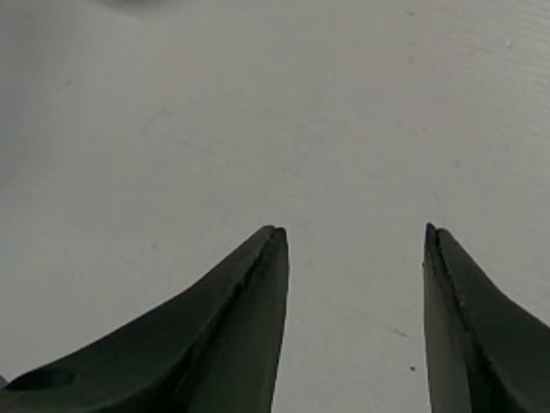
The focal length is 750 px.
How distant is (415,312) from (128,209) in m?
0.208

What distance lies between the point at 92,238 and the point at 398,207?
226mm

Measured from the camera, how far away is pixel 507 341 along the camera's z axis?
0.286ft

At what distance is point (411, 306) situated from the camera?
0.339 metres

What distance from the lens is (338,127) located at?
14.69 inches

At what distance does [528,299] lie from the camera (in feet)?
0.992

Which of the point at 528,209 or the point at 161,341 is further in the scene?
the point at 528,209

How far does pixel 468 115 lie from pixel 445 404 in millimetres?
245

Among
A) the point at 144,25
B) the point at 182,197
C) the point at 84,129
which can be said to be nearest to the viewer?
the point at 182,197

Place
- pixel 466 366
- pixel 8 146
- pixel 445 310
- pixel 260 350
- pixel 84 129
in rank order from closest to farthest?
1. pixel 466 366
2. pixel 445 310
3. pixel 260 350
4. pixel 84 129
5. pixel 8 146

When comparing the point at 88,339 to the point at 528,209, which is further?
the point at 88,339

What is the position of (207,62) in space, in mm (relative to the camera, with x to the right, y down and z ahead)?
(-38, -84, 439)

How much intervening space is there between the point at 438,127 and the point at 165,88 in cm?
19.0

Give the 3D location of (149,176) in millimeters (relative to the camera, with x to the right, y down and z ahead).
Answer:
(-73, -18, 463)

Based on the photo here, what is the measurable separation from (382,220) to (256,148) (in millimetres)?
91

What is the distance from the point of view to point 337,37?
37.8 centimetres

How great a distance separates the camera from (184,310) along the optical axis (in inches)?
4.07

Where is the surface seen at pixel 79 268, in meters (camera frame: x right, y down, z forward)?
(-0.122, 0.039, 0.500)

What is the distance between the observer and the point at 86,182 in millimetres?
502

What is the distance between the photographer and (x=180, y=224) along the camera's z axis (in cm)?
44.3

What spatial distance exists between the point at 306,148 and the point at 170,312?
11.32 inches

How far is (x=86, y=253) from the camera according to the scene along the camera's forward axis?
49.7 centimetres

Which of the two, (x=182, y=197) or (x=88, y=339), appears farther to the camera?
(x=88, y=339)
